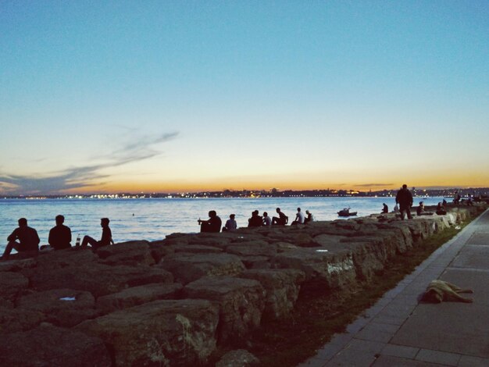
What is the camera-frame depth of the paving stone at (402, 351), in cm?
382.4
